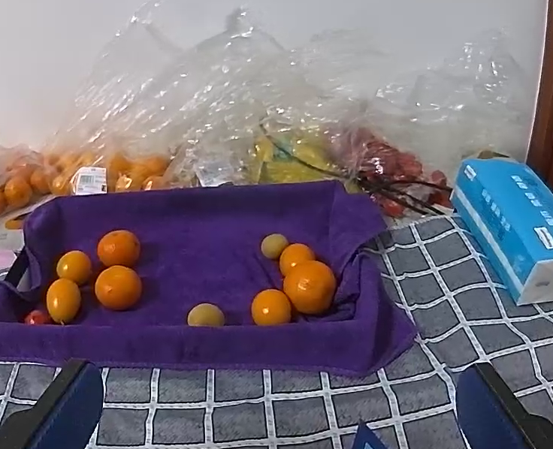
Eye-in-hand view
Of the two, the point at (397, 156) and the point at (510, 232), which one is farther back?
A) the point at (397, 156) B) the point at (510, 232)
Answer: A) the point at (397, 156)
What's the depth of the point at (394, 137) in this frame?
A) 48 in B) 21 in C) 32 in
Answer: B) 21 in
Relative to the point at (2, 333), how far back does the point at (487, 113) sit?
A) 8 in B) 16 in
Answer: A) 8 in
Taking depth into account, what's the distance between the point at (397, 156) and the point at (487, 113)?
A) 3 in B) 6 in
Answer: B) 6 in
Is the point at (541, 33) more than 9.1 in from where the picture was taken?
A) Yes B) No
Answer: A) Yes
What depth would a depth sensor at the camera report for the point at (187, 43)?
A) 82 in B) 22 in C) 42 in
Answer: B) 22 in
